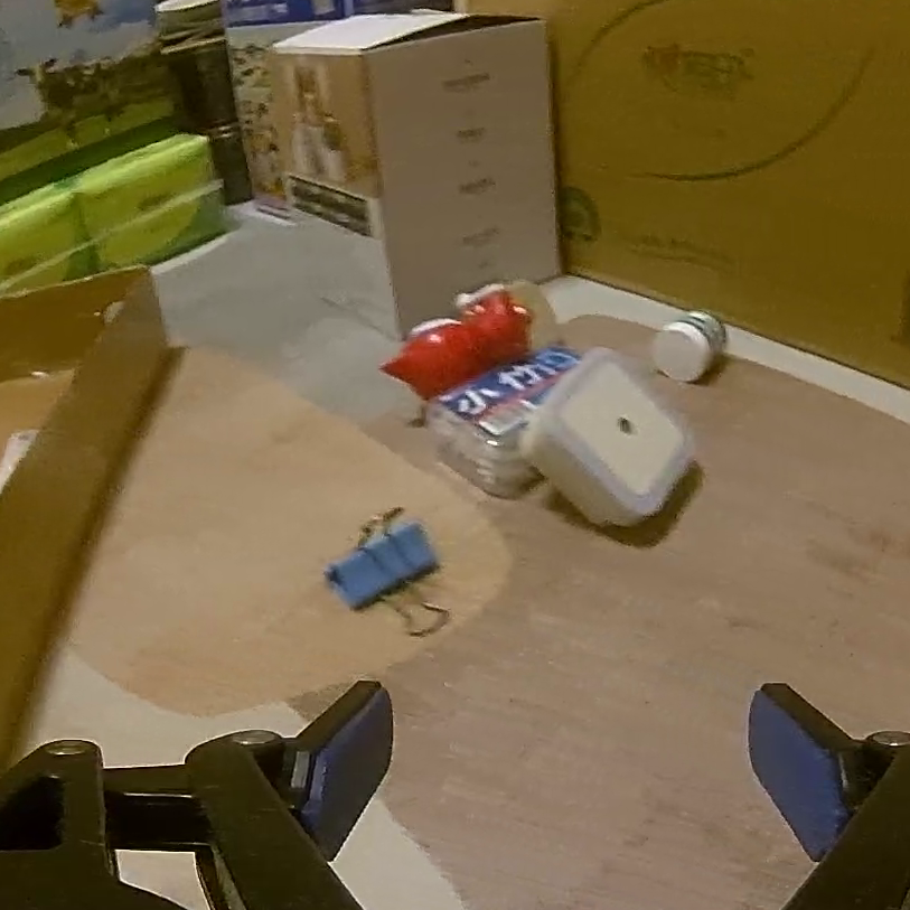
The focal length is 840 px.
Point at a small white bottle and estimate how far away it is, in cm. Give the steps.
Position in the image: (685, 346)
Edges: (672, 378), (705, 312)
Size in the image = sqrt((705 - 672)^2 + (378 - 312)^2) = 74 px
Actual size: about 4.0 cm
Distance from the camera = focal length * actual size / size in the image = 840 * 4.0 / 74 = 45.4 cm
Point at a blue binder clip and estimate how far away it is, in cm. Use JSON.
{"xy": [382, 568], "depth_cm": 32.4}
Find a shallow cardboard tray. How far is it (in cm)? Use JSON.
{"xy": [12, 552], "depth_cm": 28.7}
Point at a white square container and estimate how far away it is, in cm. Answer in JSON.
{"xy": [612, 440], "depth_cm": 33.9}
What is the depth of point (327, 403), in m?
0.444
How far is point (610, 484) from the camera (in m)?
0.330
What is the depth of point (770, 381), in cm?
44.0
